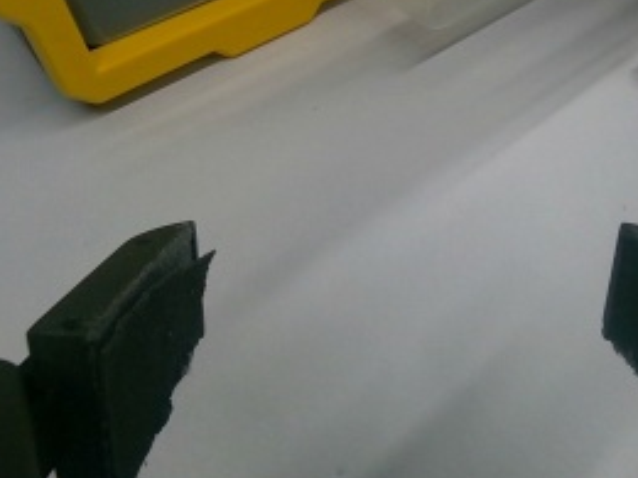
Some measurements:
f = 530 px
(1) distance from camera to pixel (224,199)?
Solution: 22.1 cm
(2) Compute the depth of pixel (396,403) in camera coordinates.
Solution: 16.9 cm
(3) Looking at this photo, what's the depth of pixel (538,474)?
Solution: 15.3 cm
(4) How far back from the lens is pixel (438,84)?
Solution: 25.1 cm
(5) Please report the distance between the lens and pixel (330,420).
Solution: 16.8 cm
(6) Tell me how much more distant pixel (11,234) is than pixel (369,447).
Solution: 5.7 cm
(7) Judging from the image, how far is pixel (224,199) from pixel (438,84)?
Solution: 11.6 cm
(8) From pixel (396,403), how far is pixel (538,474)?
Solution: 4.6 cm
